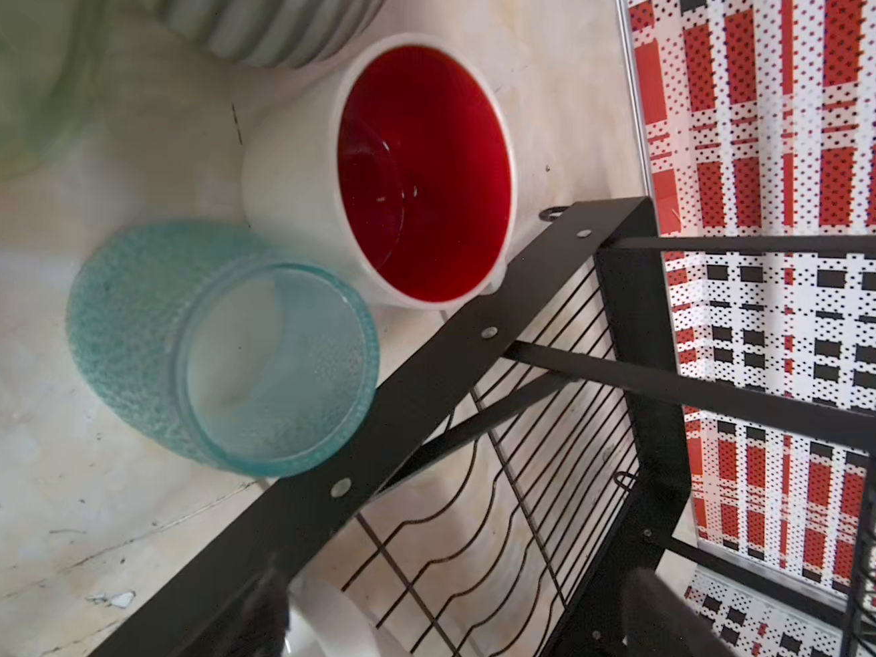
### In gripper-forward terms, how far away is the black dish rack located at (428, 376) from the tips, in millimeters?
~115 millimeters

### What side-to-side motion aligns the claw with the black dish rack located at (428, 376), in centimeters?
1.1 centimeters left

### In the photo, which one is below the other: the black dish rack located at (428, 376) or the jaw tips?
the jaw tips

